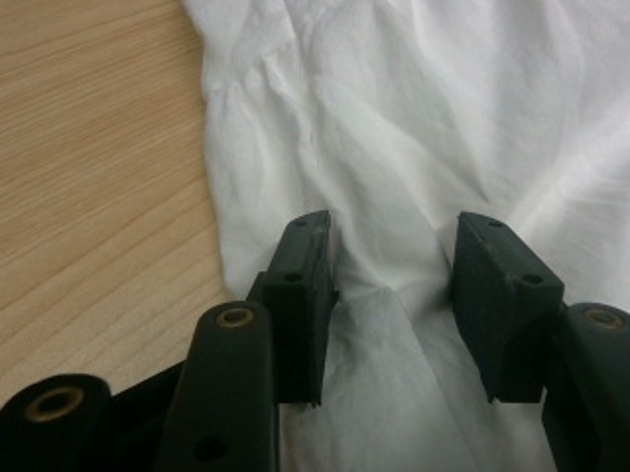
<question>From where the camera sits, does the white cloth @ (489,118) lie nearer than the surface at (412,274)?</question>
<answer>no</answer>
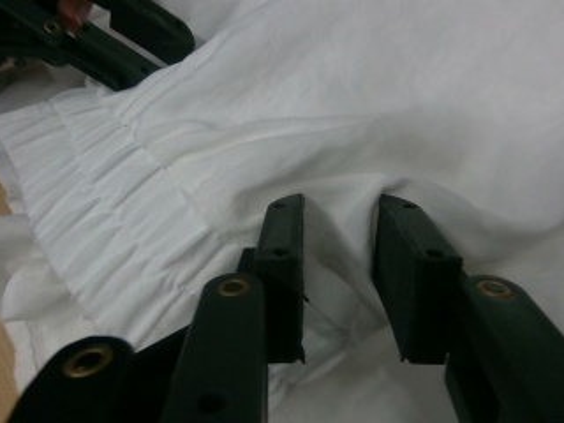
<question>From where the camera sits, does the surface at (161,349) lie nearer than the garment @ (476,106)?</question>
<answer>yes</answer>
